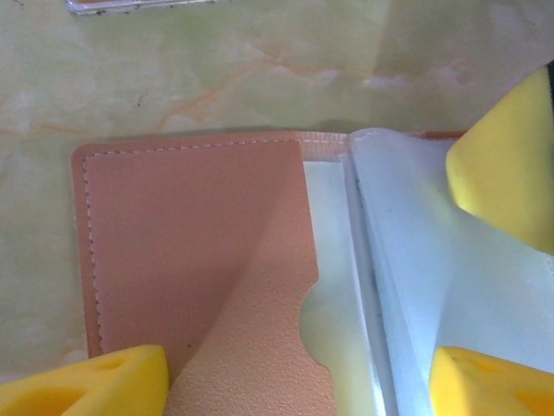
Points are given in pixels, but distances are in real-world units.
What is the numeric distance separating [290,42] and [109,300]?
93 mm

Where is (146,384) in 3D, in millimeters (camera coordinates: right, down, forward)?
(-28, 38, 83)

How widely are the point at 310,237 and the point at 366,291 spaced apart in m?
0.022

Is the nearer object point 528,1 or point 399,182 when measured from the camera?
point 399,182

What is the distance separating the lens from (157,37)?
4.62 inches

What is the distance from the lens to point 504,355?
0.108 meters

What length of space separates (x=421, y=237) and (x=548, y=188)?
4.4 cm

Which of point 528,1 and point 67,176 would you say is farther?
point 528,1

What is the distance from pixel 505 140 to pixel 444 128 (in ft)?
0.176

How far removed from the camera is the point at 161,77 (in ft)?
0.378

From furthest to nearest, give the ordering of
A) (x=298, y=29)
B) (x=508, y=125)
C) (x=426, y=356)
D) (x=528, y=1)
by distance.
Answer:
1. (x=528, y=1)
2. (x=298, y=29)
3. (x=426, y=356)
4. (x=508, y=125)

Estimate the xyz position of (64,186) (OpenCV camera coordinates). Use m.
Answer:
(-0.055, -0.006, 0.104)

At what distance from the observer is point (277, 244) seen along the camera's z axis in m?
0.110

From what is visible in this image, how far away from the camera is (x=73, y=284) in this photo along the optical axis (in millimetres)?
100

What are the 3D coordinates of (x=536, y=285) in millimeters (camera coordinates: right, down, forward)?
(80, 24, 115)

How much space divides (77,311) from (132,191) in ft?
0.110

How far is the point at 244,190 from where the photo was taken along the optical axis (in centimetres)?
11.2

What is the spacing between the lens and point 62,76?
110 mm

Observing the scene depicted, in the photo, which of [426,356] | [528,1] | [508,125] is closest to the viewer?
[508,125]

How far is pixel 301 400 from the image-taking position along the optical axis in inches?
4.01

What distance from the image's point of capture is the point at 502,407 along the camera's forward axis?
61mm

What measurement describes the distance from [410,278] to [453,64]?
0.258 feet

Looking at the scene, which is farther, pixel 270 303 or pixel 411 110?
pixel 411 110
